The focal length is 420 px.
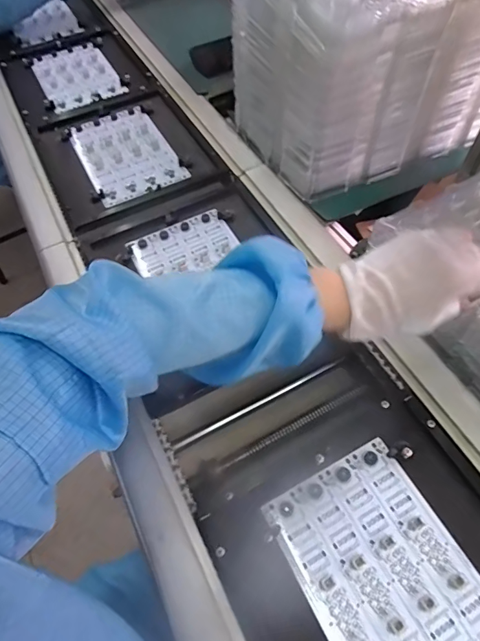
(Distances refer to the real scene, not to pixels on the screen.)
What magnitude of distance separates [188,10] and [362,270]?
98.2 cm

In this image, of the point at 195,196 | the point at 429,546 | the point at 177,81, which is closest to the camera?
the point at 429,546

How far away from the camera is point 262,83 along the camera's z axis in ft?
1.791

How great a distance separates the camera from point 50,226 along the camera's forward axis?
1.810 ft

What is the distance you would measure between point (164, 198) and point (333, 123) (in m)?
0.248

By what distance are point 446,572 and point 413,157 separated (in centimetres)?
51.4

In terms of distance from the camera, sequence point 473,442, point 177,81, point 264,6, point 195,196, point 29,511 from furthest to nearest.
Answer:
point 177,81 → point 195,196 → point 264,6 → point 473,442 → point 29,511

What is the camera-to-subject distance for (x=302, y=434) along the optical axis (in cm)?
47.4

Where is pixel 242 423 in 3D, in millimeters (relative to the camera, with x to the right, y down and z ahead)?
(4, 125, 506)

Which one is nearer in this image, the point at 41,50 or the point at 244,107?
the point at 244,107

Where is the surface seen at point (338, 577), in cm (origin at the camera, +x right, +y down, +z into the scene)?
(8.0, 21.0, 34.0)

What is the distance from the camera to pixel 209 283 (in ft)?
1.023

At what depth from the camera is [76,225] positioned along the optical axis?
22.26 inches

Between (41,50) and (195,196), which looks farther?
(41,50)

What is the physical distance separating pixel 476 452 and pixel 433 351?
104 millimetres

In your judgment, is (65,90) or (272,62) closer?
(272,62)

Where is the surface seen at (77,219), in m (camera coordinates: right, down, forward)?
(-0.222, -0.139, 0.571)

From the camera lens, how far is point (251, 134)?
0.635m

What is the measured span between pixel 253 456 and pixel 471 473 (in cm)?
21.6

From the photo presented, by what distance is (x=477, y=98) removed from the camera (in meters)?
0.579

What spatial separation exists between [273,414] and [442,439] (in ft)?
0.654

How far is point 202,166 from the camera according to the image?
624 mm

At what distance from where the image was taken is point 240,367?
34.4 centimetres
